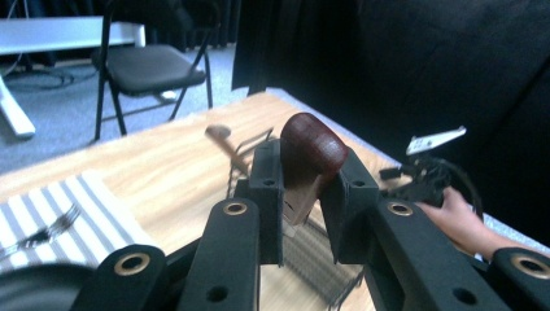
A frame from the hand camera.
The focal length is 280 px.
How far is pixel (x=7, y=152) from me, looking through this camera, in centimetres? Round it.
127 cm
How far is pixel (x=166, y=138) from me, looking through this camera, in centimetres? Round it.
56 cm
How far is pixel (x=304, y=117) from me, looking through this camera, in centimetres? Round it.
9 cm
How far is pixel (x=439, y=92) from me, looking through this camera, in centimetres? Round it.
120 cm
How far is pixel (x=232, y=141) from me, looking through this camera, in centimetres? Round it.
59 cm
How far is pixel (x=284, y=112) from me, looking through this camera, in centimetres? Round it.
74 cm
